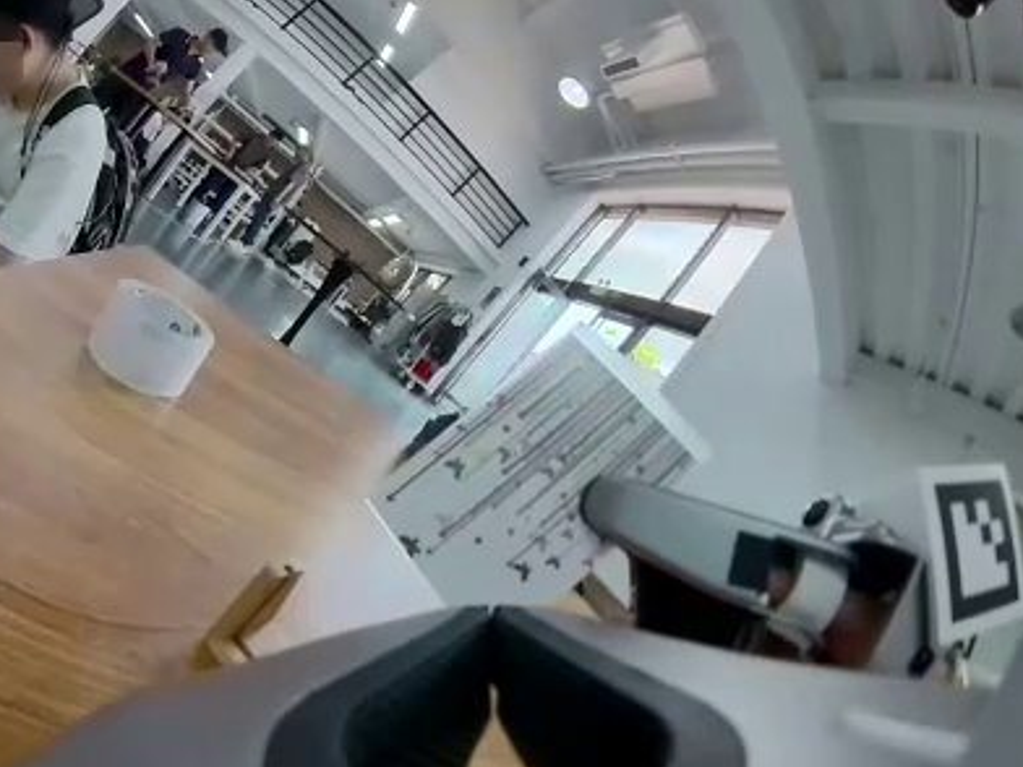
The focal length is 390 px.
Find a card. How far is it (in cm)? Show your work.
Pixel: (536, 442)
Opposite edges: (425, 574), (659, 386)
Apparent span = √((659 - 425)² + (574 - 386)²) = 300 px
Real span ≈ 13.8 cm
Depth = focal length × real span / apparent span = 390 × 13.8 / 300 = 17.9 cm
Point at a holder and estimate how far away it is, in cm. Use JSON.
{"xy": [241, 614], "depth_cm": 16.8}
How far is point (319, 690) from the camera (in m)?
0.061
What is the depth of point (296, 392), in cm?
59.2
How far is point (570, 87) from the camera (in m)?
4.377
